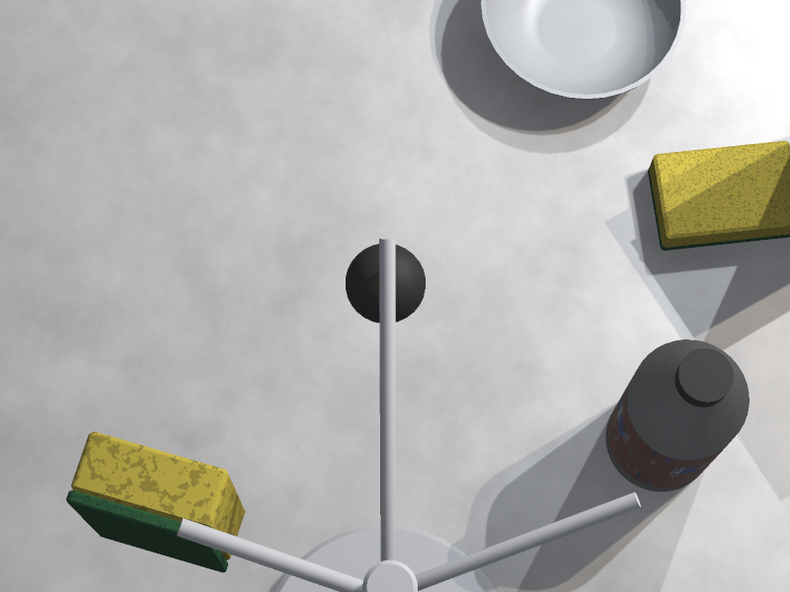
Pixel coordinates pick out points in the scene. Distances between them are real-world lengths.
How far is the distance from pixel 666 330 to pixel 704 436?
162 millimetres

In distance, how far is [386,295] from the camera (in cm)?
84.7

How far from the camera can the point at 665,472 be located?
3.497 ft

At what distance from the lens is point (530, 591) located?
43.55 inches

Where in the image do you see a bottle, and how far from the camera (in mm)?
(676, 414), 996 mm

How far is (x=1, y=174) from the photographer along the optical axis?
118.0 centimetres

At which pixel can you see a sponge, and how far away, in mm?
(721, 194), 1152 mm

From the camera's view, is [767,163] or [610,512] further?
[767,163]

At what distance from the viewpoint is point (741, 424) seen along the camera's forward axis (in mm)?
1016

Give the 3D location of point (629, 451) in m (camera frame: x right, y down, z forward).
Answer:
(0.140, 0.093, 1.073)

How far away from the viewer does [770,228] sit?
1.149m

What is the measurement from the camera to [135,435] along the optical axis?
113.1 cm

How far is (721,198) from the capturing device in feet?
3.776

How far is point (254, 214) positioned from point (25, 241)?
5.89 inches

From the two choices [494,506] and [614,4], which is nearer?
[494,506]

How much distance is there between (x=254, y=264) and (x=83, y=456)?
327 millimetres

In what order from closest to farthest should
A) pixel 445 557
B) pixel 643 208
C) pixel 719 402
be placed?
pixel 719 402 < pixel 445 557 < pixel 643 208

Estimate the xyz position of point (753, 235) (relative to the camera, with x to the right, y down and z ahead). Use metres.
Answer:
(0.232, -0.039, 1.159)

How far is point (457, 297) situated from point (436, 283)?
16 millimetres
